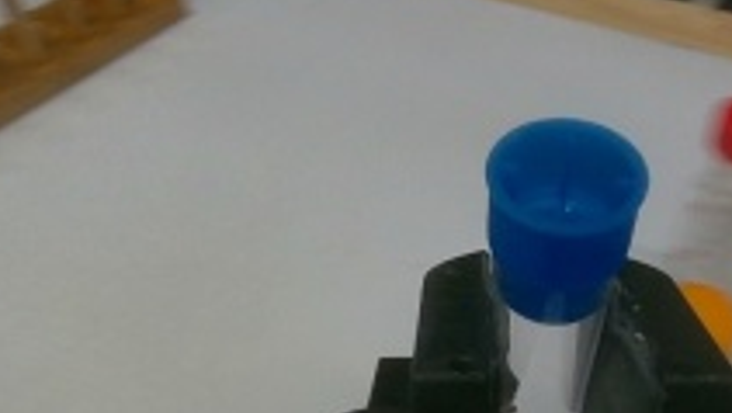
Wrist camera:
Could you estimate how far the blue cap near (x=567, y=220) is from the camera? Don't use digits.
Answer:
seven centimetres
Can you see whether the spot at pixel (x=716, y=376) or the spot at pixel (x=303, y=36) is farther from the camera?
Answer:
the spot at pixel (x=303, y=36)
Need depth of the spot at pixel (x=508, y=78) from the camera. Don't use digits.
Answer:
forty-five centimetres
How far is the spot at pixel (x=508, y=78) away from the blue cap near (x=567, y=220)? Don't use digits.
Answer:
thirty-nine centimetres
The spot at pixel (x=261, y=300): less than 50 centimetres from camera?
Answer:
yes
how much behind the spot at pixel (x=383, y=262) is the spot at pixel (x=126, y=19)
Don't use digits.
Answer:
sixteen centimetres
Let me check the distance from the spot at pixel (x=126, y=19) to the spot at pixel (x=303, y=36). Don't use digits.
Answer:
eleven centimetres
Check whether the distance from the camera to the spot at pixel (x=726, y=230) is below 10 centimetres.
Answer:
no
